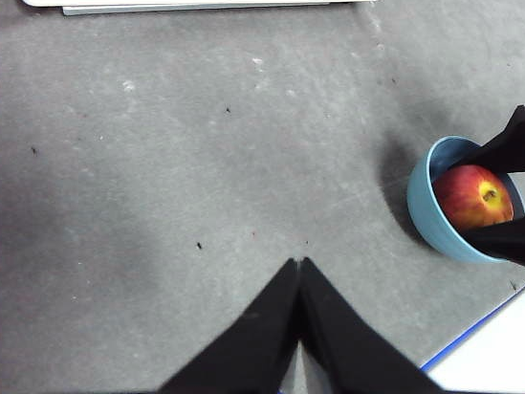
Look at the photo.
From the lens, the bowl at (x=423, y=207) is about three hundred sixty-nine millimetres away.
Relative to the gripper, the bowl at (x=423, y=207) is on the right.
